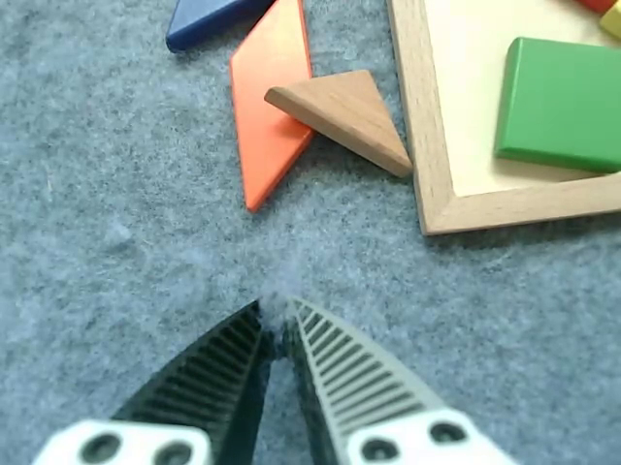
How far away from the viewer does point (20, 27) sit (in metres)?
0.151

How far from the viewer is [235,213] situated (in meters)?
0.137

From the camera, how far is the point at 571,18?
0.132 m

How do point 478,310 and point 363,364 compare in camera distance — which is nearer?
point 363,364

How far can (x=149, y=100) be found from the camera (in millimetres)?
144

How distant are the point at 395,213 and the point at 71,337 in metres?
0.107

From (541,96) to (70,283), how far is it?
151mm

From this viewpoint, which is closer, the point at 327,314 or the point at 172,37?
the point at 327,314

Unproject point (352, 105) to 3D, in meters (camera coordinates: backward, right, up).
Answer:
(-0.124, 0.012, 0.036)

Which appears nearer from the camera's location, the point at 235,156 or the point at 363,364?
the point at 363,364

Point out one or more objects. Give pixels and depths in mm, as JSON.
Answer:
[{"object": "plain wooden triangle", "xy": [341, 111], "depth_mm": 121}, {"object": "orange parallelogram", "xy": [270, 109], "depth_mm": 130}]

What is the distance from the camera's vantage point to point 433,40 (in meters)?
0.134

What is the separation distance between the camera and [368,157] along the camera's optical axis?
0.129m

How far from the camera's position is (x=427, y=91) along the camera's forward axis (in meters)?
0.128

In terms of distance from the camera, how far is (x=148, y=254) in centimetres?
13.8

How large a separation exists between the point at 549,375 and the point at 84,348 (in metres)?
0.138

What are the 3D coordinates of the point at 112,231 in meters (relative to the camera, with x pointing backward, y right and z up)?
(-0.140, -0.063, 0.001)
